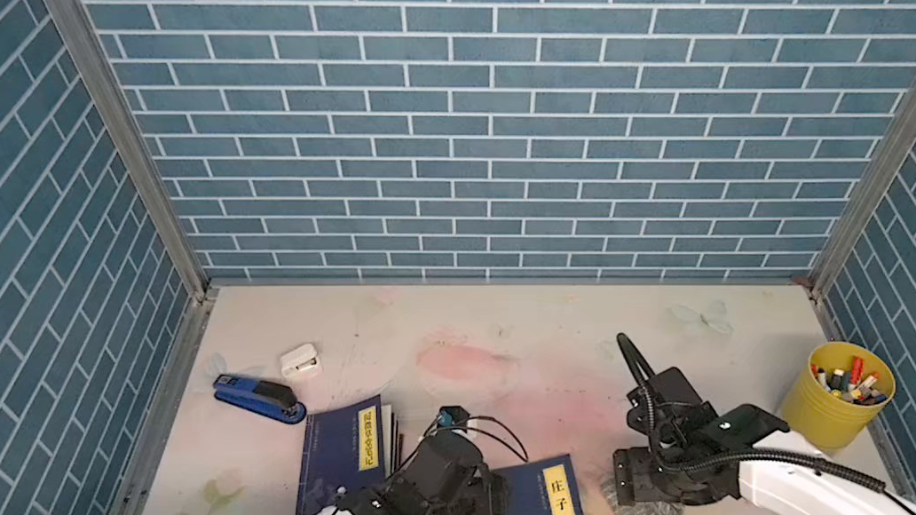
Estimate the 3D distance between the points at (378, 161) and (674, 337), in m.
0.597
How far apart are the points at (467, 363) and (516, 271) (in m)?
0.240
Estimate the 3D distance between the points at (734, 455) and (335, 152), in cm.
77.9
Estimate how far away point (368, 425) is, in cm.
94.5
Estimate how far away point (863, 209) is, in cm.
113.0
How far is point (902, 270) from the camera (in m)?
1.041
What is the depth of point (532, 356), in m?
1.127
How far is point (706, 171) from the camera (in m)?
1.081
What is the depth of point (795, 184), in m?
1.114
